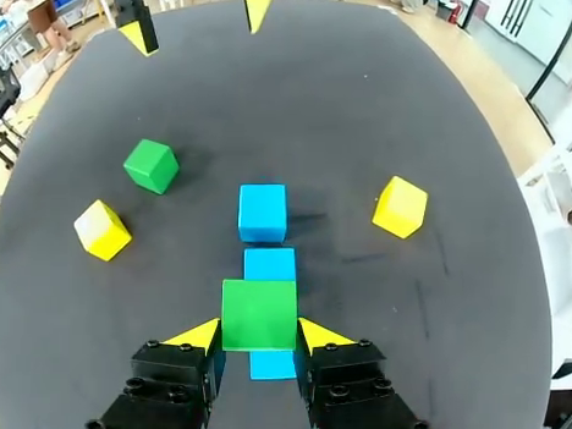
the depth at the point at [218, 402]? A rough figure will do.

Around 134 mm

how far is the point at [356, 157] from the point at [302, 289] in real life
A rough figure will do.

Around 124 mm

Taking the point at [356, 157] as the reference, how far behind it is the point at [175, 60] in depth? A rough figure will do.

Around 60 mm

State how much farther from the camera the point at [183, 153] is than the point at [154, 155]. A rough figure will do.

Around 37 mm

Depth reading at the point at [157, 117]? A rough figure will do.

Around 233 mm

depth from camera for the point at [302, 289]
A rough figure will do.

Around 172 mm

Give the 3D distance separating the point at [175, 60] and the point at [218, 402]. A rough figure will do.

Around 381 mm

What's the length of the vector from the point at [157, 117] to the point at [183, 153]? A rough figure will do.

Around 66 mm

